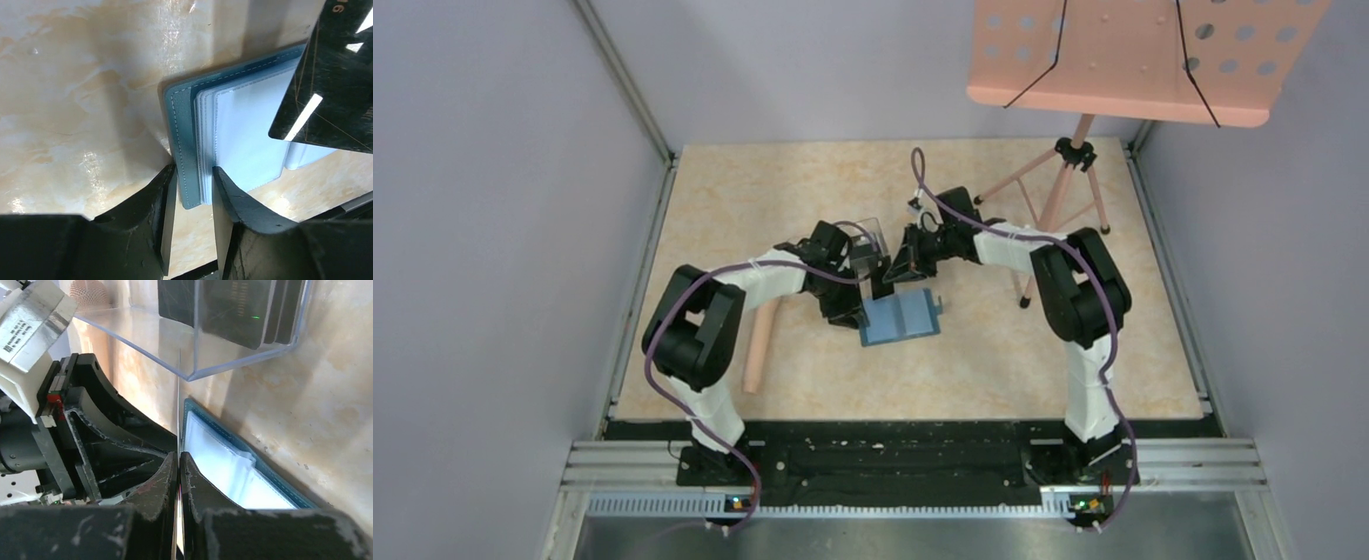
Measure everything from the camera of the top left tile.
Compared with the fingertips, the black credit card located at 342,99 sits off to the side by 2 inches to the right.
